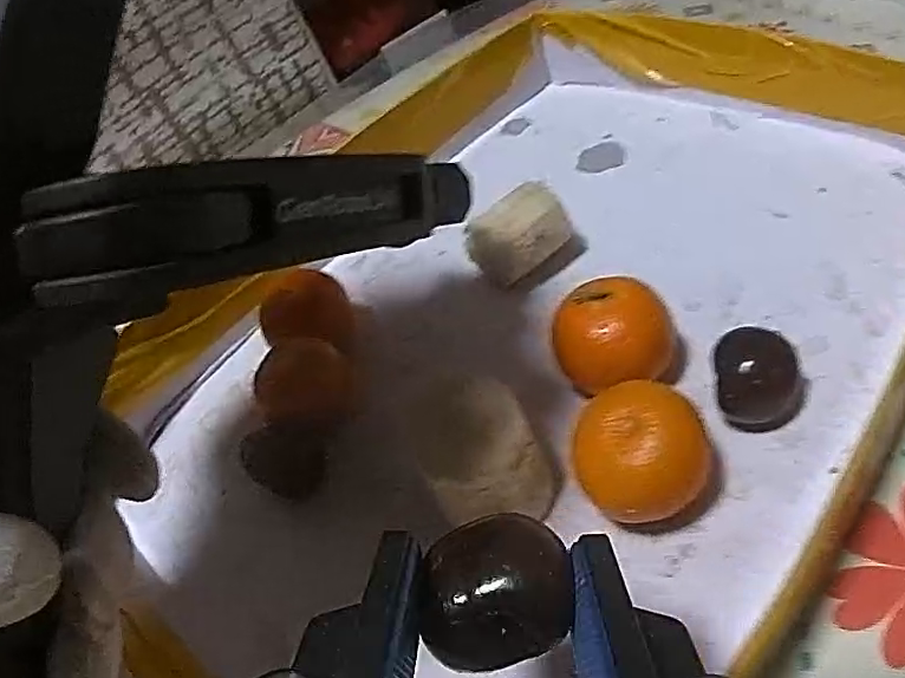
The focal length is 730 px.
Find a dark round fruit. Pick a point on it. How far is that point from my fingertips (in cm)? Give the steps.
Where the fingertips would meet: pixel (492, 565), depth ≈ 12.9 cm
Dark round fruit: pixel (500, 586), depth ≈ 11.1 cm
Forward = object depth − fingertip depth = 11.1 − 12.9 = -1.8 cm
Right of the fingertips ≈ 0.1 cm
Down from the fingertips ≈ -0.2 cm
Total distance = √(forward² + right² + down²) = √((-1.8)² + 0.1² + (-0.2)²) = 1.8 cm
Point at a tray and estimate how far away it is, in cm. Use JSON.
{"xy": [756, 191], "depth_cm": 26.6}
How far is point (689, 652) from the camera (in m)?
0.090
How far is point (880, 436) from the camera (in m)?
0.153
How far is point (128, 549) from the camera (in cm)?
13.8
